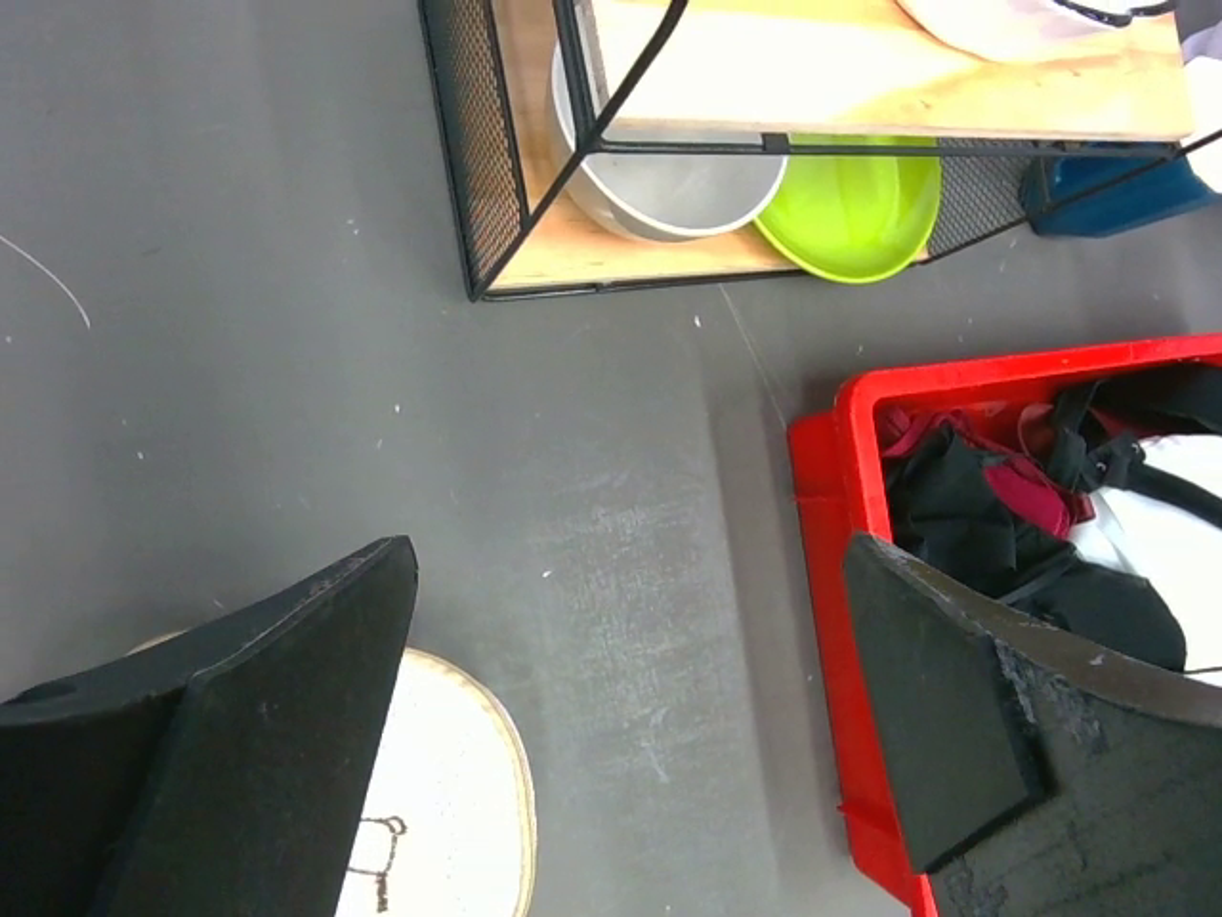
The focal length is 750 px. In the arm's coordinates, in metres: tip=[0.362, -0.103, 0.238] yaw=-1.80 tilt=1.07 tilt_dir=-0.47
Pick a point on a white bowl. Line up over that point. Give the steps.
White bowl: pixel (663, 199)
Spot straight below the gripper: (443, 564)
Gap right in the picture ≈ 0.095 m
Gap up in the picture ≈ 0.180 m
Picture right, in the arm's axes = (cos(yaw), sin(yaw)) = (cos(-1.80), sin(-1.80)) = (-0.227, -0.974)
Picture up, in the arm's axes = (-sin(yaw), cos(yaw)) = (0.974, -0.227)
Move = gap right · picture right + gap up · picture up = 0.095 · (-0.227, -0.974) + 0.180 · (0.974, -0.227) = (0.154, -0.133) m
Target = tip + move = (0.362, -0.103) + (0.154, -0.133) = (0.516, -0.236) m
Distance to move = √(0.154² + (-0.133)²) = 0.203 m
Lined up before moving (within 0.02 m)? 0.203 ≥ 0.02, so no
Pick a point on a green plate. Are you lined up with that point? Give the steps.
Green plate: pixel (850, 218)
Spot straight below the gripper: (443, 564)
Gap right in the picture ≈ 0.224 m
Gap up in the picture ≈ 0.202 m
Picture right, in the arm's axes = (cos(yaw), sin(yaw)) = (cos(-1.80), sin(-1.80)) = (-0.227, -0.974)
Picture up, in the arm's axes = (-sin(yaw), cos(yaw)) = (0.974, -0.227)
Move = gap right · picture right + gap up · picture up = 0.224 · (-0.227, -0.974) + 0.202 · (0.974, -0.227) = (0.146, -0.264) m
Target = tip + move = (0.362, -0.103) + (0.146, -0.264) = (0.508, -0.367) m
Distance to move = √(0.146² + (-0.264)²) = 0.302 m
Lined up (within 0.02 m)? 0.302 ≥ 0.02, so no
